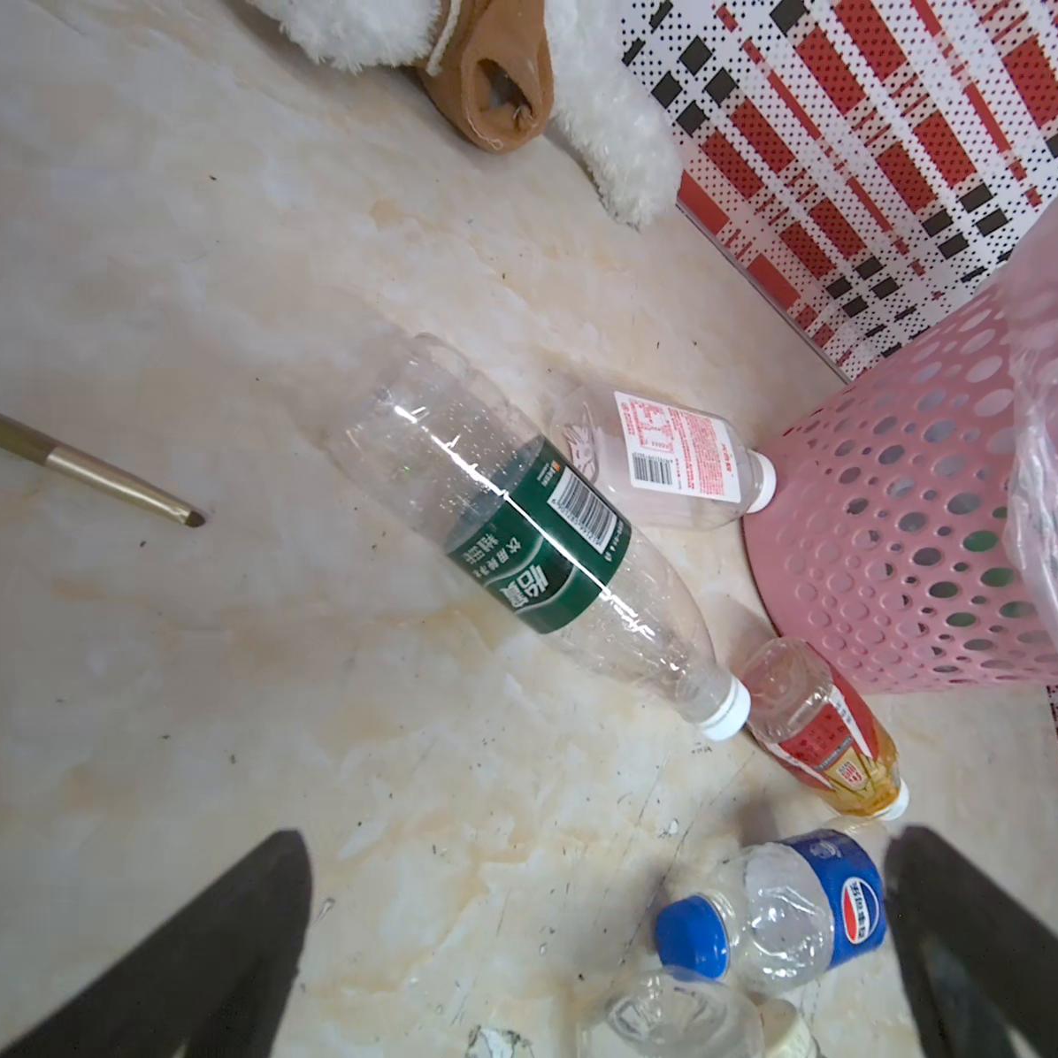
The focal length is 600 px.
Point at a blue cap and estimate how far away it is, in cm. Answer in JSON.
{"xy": [691, 938], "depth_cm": 25.6}
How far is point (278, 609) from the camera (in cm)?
21.9
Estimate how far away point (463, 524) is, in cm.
23.7
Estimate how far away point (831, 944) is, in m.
0.272
